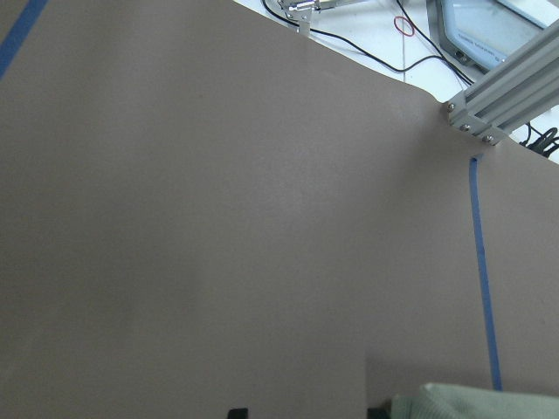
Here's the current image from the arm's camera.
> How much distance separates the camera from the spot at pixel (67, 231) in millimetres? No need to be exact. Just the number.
229
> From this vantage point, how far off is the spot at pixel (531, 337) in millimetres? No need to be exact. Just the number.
358
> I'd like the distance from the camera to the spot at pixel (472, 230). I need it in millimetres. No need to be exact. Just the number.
379
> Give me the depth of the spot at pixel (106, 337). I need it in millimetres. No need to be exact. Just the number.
217
